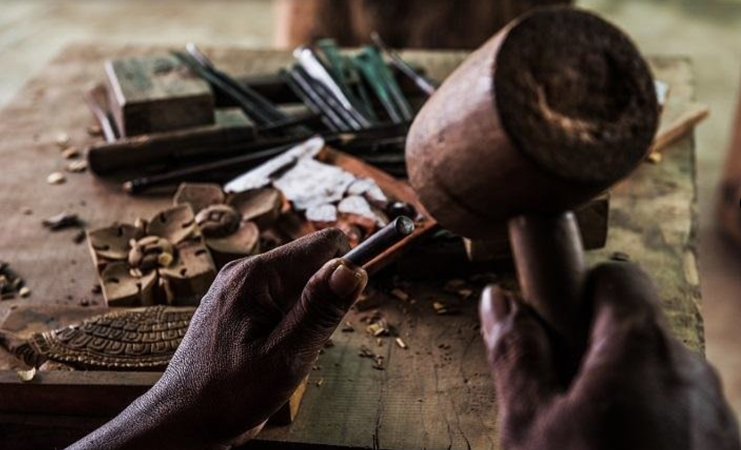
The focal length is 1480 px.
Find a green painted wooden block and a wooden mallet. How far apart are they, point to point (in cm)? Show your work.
Green painted wooden block: pixel (157, 95), depth ≈ 132.6 cm
Wooden mallet: pixel (537, 149), depth ≈ 83.0 cm
Offset across the image ≈ 29.4 cm
Depth offset = 132.6 - 83.0 = 49.6 cm
Straight-line distance = √(offset across the image² + depth offset²) = √(29.4² + 49.6²) = 57.7 cm
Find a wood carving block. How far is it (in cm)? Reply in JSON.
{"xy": [584, 217], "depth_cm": 114.3}
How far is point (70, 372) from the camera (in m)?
1.016
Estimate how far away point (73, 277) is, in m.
1.153
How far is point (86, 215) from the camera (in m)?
1.236
